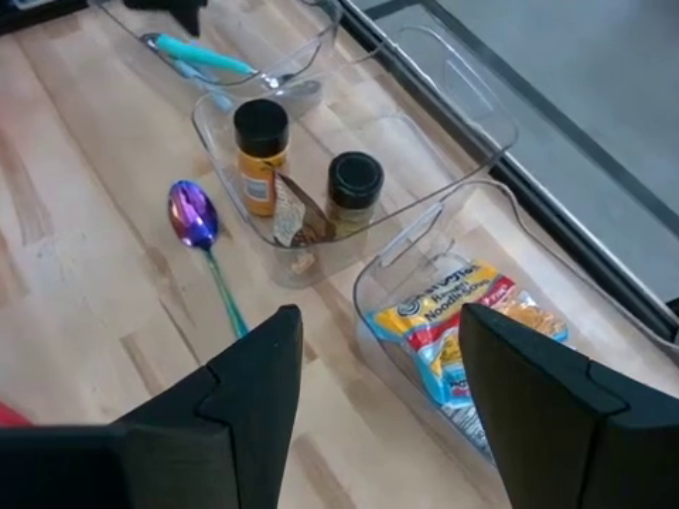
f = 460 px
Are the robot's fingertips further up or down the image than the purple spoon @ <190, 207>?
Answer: down
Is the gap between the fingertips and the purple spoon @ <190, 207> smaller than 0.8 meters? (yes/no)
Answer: yes
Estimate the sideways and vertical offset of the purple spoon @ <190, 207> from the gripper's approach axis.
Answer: left by 0.156 meters; down by 0.056 meters
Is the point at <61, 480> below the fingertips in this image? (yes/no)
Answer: yes
